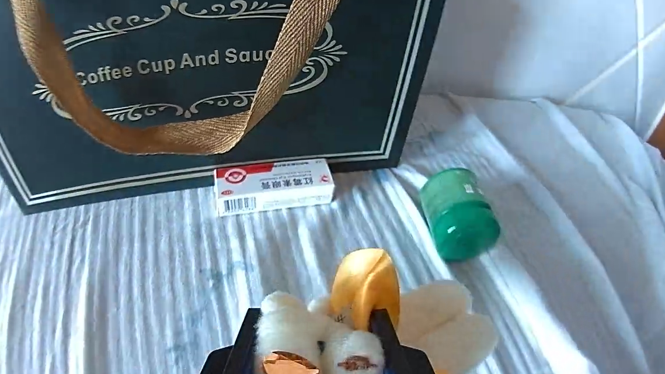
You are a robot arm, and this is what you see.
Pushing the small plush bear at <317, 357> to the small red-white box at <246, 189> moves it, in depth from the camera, farther
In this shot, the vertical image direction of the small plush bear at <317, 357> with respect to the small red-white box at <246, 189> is down.
